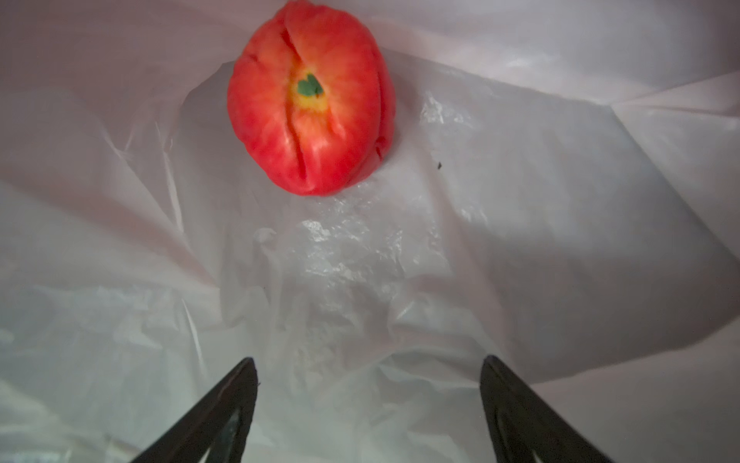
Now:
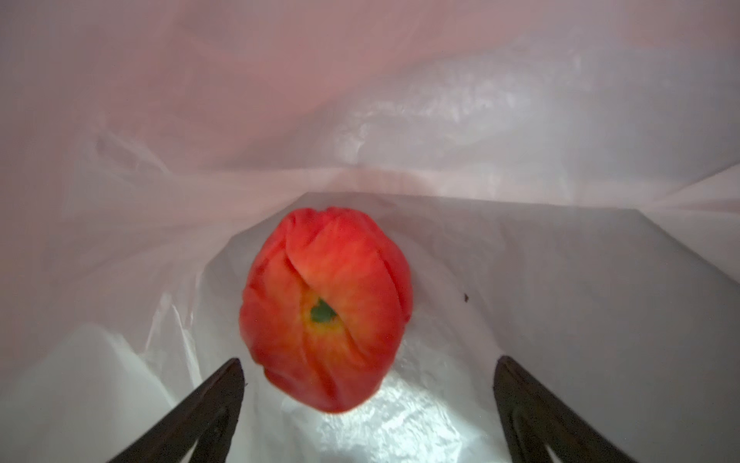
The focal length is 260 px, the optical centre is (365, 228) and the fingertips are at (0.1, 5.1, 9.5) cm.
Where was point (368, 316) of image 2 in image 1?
[350, 99]
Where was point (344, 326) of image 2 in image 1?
[327, 102]
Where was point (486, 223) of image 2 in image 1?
[472, 97]
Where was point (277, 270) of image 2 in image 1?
[273, 37]
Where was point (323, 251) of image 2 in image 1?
[320, 30]
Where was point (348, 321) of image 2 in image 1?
[331, 95]
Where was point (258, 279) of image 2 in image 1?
[252, 47]
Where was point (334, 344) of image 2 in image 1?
[315, 117]
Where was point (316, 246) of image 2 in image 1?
[314, 23]
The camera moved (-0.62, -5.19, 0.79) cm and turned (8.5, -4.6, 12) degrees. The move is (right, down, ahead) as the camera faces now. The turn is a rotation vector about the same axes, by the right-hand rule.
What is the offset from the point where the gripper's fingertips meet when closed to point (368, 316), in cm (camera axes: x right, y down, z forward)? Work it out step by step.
Match in image 1: (350, 99)
Lens distortion: small
Without the rotation = (350, 99) rotated by (-8.5, 4.6, -12) degrees = (350, 148)
Parallax in y = 148 - 316 = -168 px
Pixels from centre = 148 - 228 = -80 px
Depth = (focal length × move down - pixels from centre × move ahead) / parallax = (260 × (-5.19) - (-80) × 0.79) / (-168) = (-1349.4 - (-63.2)) / (-168) = -1286.2 / (-168) = 7.7 cm
Right of the camera = (x - centre x) × depth / focal length = (368 - 365) × 7.7 / 260 = 0.1 cm
Down from the camera = (y - centre y) × depth / focal length = (316 - 228) × 7.7 / 260 = 2.6 cm
From the fingertips = (right, down, depth) - fingertips = (0.1, 2.6, 7.7) - (0.1, 5.1, 9.5) = (0.0, -2.5, -1.8) cm
Between the fingers? no
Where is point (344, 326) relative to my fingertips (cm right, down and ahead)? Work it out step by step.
Match in image 1: (327, 102)
Lens distortion: small, but non-square pixels can throw off triangulation
Estimated depth ≈ 8.3 cm
Right of the camera ≈ -0.7 cm
Down from the camera ≈ 2.9 cm
From the fingertips = (right, down, depth) - fingertips = (-0.7, 2.9, 8.3) - (0.1, 5.1, 9.5) = (-0.8, -2.2, -1.2) cm
Between the fingers? no
